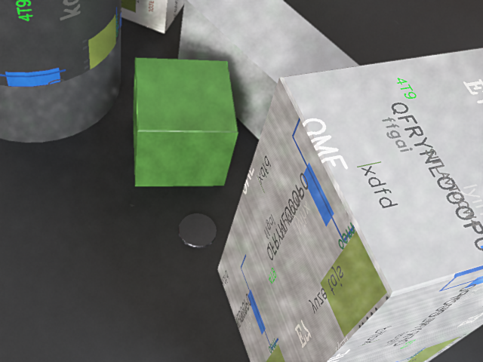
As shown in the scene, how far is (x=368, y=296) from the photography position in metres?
0.138

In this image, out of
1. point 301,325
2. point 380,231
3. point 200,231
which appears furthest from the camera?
point 200,231

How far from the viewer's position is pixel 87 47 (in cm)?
25.3

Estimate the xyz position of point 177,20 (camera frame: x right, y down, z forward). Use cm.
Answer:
(-3.9, -9.8, 35.2)

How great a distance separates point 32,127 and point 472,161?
0.666 ft

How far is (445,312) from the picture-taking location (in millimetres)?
168

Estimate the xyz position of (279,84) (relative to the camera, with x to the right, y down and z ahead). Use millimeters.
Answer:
(11, -27, 162)

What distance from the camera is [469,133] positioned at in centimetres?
16.1

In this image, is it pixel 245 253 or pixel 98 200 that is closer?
pixel 245 253

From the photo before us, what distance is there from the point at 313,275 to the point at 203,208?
0.403 feet

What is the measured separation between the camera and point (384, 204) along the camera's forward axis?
0.466 feet

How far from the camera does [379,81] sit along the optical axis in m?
0.166

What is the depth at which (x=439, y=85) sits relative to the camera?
0.170 metres

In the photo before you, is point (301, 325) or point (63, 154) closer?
point (301, 325)

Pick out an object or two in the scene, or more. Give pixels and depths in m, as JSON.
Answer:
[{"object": "cube", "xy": [183, 122], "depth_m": 0.252}]

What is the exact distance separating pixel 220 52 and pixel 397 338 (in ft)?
0.580

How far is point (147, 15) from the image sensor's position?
0.336 metres
